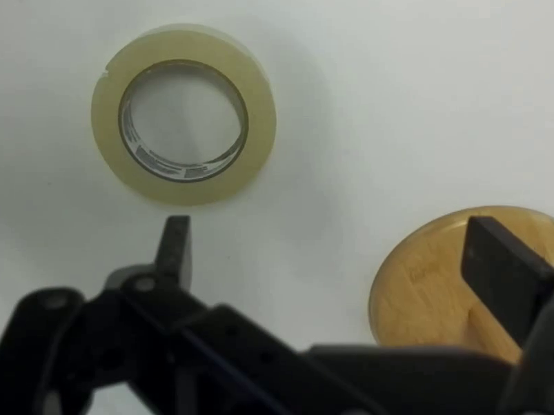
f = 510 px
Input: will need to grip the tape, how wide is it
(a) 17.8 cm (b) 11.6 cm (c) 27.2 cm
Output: b
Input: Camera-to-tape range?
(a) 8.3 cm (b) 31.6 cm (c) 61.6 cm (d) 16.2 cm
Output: b
